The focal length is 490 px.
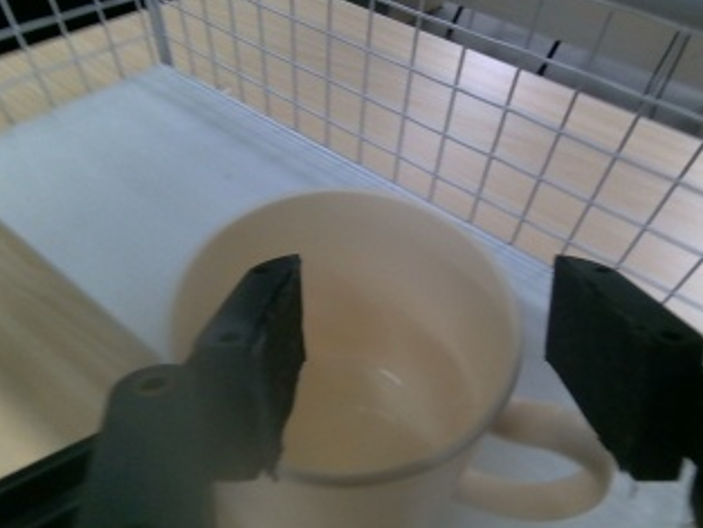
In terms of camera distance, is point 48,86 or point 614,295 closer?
point 614,295

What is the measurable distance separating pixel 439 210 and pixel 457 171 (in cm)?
4.7

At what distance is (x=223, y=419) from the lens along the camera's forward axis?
7.3cm

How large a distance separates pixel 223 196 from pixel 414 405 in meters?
0.16

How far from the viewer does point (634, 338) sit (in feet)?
0.23

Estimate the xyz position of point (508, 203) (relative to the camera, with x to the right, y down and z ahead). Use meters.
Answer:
(0.095, -0.037, 0.289)

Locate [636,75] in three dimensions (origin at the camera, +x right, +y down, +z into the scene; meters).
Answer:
(0.807, -0.534, 1.319)

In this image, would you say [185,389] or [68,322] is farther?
[68,322]

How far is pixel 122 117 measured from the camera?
0.32 meters

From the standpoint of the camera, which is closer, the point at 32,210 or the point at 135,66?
the point at 32,210

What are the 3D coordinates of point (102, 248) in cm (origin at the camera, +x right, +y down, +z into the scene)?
(-12.0, -0.8, 24.4)

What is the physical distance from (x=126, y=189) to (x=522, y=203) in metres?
0.23

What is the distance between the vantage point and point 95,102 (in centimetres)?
33.2

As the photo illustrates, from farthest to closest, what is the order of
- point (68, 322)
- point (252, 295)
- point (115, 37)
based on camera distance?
point (115, 37) > point (68, 322) > point (252, 295)

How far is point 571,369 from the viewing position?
90 mm

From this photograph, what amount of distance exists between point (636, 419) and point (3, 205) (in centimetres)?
29.7

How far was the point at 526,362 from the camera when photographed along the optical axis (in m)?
0.21

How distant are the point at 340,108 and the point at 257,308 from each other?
297 mm

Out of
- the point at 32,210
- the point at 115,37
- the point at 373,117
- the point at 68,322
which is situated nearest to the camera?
the point at 68,322

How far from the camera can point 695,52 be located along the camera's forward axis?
3.821ft

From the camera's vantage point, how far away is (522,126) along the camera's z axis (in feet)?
1.15

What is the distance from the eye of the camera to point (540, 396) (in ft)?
0.65

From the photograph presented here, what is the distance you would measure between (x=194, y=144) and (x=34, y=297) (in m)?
0.12
